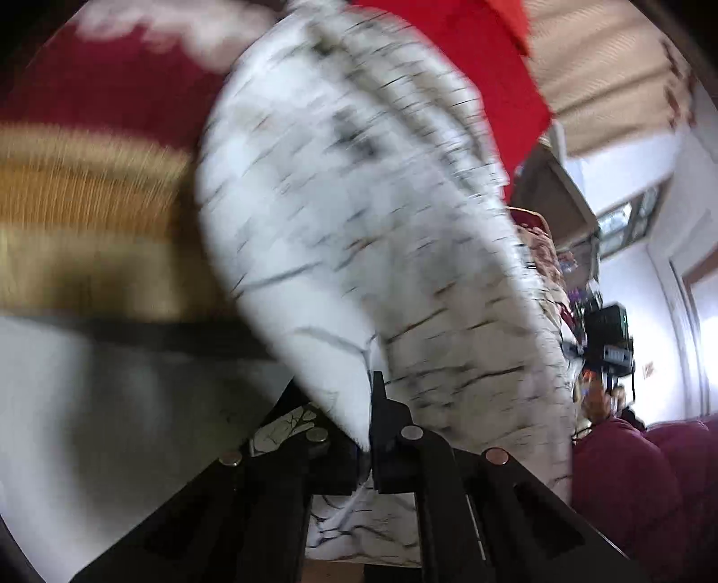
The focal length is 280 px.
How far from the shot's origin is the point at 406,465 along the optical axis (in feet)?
0.224

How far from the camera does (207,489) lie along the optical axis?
0.161 ft

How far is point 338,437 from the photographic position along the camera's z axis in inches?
3.07

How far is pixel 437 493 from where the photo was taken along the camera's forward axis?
5.1cm

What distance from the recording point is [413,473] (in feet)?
0.213

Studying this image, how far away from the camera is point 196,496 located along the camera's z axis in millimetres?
46

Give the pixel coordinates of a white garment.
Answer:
(359, 215)

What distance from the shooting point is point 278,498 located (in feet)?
0.168

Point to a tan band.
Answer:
(81,215)

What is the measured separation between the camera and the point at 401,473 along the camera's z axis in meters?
0.065
